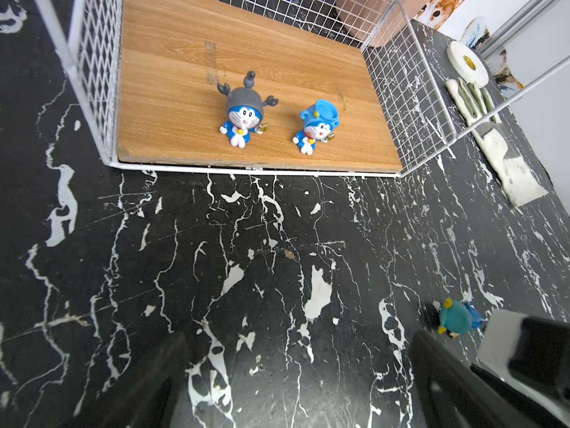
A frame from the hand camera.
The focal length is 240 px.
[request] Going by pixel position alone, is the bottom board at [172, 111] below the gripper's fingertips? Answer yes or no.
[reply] No
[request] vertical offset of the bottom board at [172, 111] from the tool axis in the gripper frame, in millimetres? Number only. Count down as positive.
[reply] -67
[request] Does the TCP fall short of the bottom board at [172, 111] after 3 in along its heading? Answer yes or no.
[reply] Yes
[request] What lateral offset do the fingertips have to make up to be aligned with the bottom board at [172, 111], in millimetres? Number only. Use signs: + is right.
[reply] -102
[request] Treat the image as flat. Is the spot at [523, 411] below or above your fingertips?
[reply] Below
